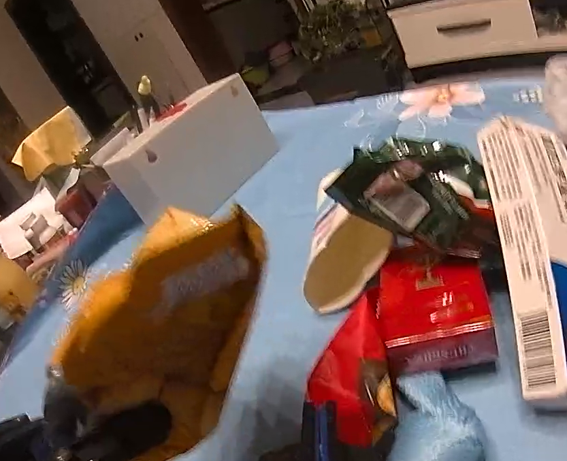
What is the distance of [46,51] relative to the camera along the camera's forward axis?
3431 mm

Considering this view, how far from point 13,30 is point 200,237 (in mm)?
4347

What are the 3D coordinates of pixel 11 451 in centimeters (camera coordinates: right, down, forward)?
(-12.7, 9.1, 14.1)

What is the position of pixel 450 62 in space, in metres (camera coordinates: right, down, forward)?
(0.704, -0.774, 1.653)

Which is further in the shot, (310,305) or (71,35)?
(71,35)

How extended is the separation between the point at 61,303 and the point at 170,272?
0.491 meters

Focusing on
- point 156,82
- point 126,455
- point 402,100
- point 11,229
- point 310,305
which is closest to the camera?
point 126,455

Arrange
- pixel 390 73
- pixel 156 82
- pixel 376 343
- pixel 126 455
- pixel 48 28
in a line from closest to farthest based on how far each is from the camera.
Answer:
pixel 126 455 → pixel 376 343 → pixel 390 73 → pixel 156 82 → pixel 48 28

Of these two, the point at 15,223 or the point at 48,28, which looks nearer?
the point at 15,223

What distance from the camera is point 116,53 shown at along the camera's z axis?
9.526 feet

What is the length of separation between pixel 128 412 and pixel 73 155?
2.452 feet

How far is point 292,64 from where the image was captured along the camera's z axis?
11.251 ft

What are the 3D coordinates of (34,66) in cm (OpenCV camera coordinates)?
(-237.7, -167.4, 329.2)

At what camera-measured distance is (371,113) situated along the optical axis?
0.515 m

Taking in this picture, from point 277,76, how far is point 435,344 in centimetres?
339.0

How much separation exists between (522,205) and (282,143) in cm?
43.0

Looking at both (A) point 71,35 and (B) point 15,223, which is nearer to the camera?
(B) point 15,223

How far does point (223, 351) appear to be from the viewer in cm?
15.5

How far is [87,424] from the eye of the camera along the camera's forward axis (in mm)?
132

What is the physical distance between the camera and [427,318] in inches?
7.40

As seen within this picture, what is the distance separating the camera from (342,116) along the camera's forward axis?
0.547 metres

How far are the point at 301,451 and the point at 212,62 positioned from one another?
10.030 ft

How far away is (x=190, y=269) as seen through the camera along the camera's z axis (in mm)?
123
